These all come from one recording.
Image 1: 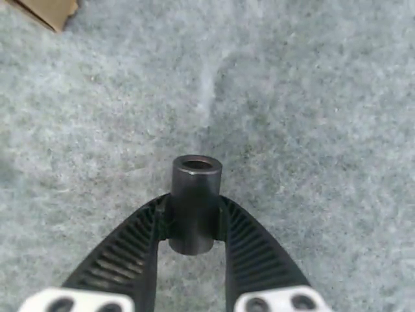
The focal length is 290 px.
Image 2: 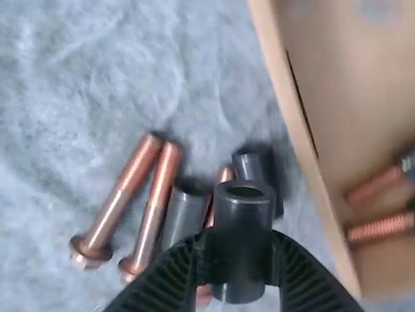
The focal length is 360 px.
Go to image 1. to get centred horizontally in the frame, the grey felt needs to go left.
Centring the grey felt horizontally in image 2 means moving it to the right.
